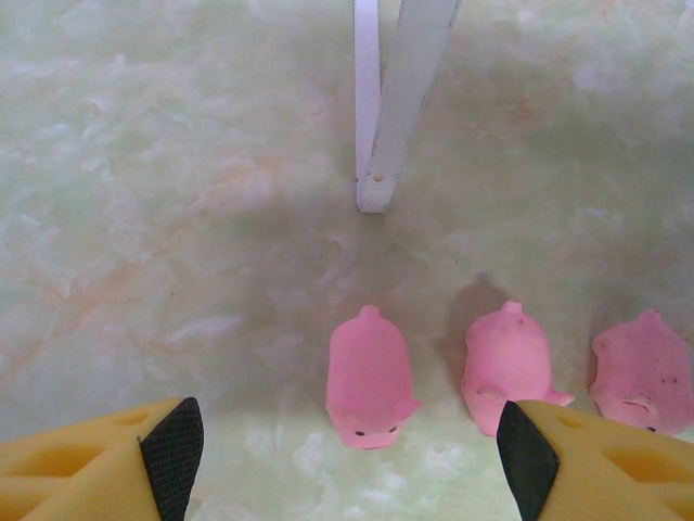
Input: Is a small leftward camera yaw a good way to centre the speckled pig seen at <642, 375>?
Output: no
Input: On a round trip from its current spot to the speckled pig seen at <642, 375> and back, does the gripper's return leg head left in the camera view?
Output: yes
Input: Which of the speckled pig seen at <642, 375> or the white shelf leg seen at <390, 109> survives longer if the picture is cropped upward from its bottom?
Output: the white shelf leg
